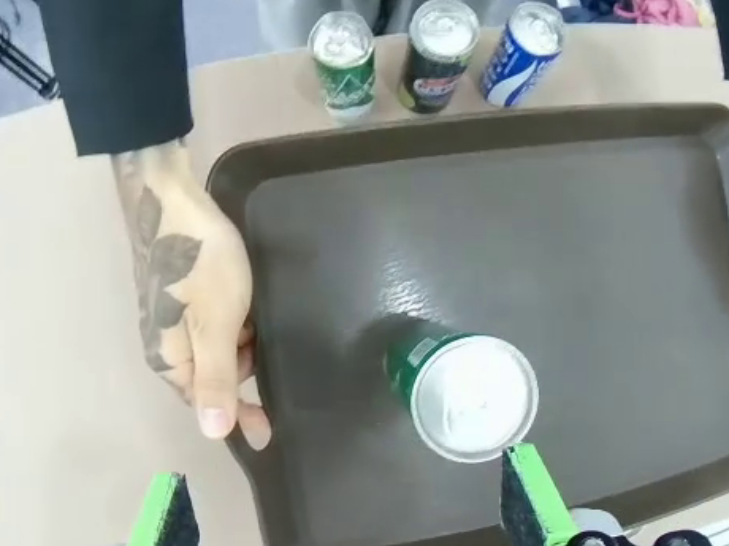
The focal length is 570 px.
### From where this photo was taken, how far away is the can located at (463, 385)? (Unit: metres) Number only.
0.223

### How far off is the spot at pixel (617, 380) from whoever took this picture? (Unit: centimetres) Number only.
36.9

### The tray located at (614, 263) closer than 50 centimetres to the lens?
Yep.

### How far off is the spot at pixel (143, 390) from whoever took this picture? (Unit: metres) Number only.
0.533

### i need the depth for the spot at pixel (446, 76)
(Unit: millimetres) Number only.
462

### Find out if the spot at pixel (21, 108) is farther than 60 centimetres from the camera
Yep.

